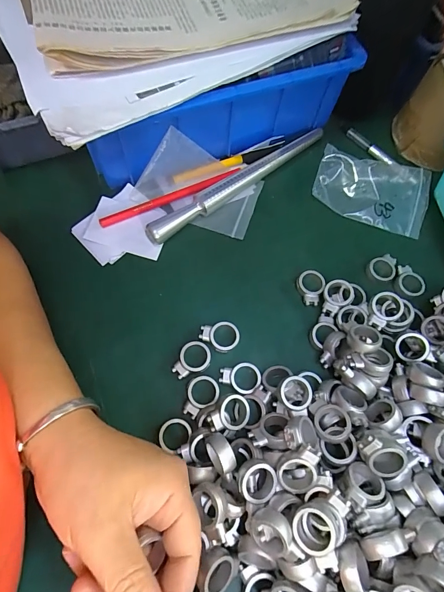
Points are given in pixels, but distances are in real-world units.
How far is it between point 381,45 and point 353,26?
0.167 ft

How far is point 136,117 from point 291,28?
16.4 cm

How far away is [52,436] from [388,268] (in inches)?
12.24

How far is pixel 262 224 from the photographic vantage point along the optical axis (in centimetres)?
34.8

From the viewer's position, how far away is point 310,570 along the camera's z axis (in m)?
0.201

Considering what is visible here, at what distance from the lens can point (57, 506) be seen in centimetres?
16.1

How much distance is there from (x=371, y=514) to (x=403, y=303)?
162 millimetres

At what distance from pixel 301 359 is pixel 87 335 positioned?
187mm

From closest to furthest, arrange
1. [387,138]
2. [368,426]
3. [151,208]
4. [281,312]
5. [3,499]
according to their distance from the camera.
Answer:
[3,499], [368,426], [281,312], [151,208], [387,138]

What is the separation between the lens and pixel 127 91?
0.288m

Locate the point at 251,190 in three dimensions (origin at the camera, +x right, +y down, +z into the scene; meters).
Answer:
(0.031, -0.115, 0.360)

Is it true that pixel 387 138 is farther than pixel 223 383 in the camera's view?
Yes

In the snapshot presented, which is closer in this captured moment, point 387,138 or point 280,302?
point 280,302

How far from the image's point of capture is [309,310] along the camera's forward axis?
1.024ft

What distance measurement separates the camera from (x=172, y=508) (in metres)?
0.177

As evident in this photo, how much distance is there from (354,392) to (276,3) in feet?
1.164

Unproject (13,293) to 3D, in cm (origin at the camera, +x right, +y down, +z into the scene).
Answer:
(-14.7, -0.2, 23.4)

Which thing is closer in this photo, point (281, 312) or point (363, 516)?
point (363, 516)

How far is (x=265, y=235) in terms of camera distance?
13.53 inches

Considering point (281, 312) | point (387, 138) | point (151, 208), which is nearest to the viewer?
point (281, 312)

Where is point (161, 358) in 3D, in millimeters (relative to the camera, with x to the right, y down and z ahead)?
(-52, 53, 283)

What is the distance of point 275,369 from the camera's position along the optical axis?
0.917 ft

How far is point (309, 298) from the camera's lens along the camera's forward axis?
310 mm
